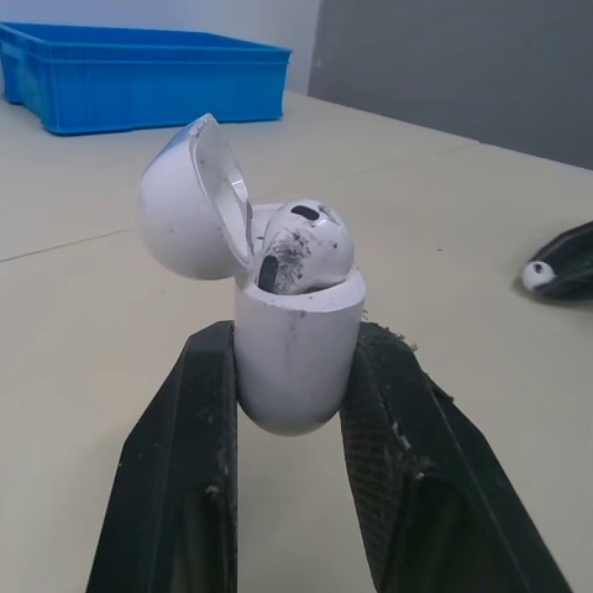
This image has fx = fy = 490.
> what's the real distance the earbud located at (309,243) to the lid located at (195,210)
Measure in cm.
The distance from the earbud located at (309,243) to the lid located at (195,210) is 1.7 cm.
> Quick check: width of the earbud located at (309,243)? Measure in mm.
Width-wise, the earbud located at (309,243) comes in at 14 mm.
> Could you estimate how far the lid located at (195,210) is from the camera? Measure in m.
Seen from the camera, the lid located at (195,210) lies at a depth of 0.066 m.
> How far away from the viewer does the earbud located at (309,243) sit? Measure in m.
From where the picture was taken, the earbud located at (309,243) is about 0.069 m away.
